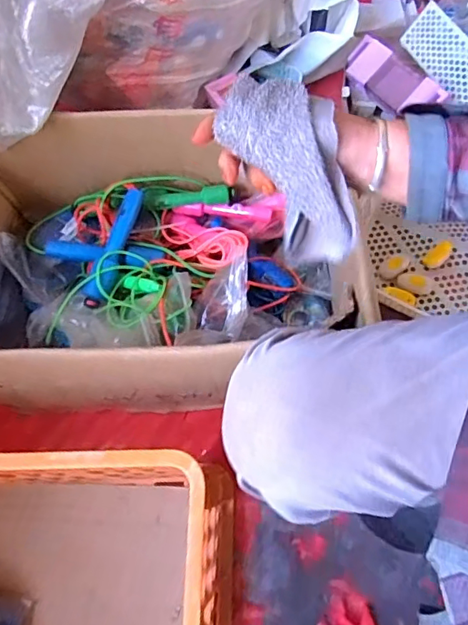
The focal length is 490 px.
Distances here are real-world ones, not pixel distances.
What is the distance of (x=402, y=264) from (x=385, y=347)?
52.3 centimetres

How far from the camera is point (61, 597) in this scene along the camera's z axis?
787mm

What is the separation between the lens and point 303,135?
33.4 cm

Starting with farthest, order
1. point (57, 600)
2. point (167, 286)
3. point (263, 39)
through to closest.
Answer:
point (263, 39) → point (57, 600) → point (167, 286)

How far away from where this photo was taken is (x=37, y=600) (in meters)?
0.793

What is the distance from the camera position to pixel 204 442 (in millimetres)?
822

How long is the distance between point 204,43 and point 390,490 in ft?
2.259

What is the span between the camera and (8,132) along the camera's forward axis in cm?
65.2

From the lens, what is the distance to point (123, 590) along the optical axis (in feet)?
2.492

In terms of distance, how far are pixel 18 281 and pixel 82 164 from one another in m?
0.192

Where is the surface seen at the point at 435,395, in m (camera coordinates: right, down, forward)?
(0.147, 0.055, 0.362)

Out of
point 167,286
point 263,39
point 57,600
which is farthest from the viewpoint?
point 263,39

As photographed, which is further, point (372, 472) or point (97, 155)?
point (97, 155)

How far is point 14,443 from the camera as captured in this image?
867 millimetres

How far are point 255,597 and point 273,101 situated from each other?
0.667m

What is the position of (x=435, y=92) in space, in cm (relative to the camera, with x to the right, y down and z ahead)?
(35.5, -38.5, 76.7)

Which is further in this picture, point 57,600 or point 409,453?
point 57,600

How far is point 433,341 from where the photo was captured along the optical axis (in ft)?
1.252

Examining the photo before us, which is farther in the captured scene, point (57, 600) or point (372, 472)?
point (57, 600)

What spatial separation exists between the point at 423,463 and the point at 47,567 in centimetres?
61.1

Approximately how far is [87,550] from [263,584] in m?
0.241

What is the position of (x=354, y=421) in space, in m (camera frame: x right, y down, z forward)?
(0.085, 0.069, 0.353)

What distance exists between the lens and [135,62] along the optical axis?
0.739 meters
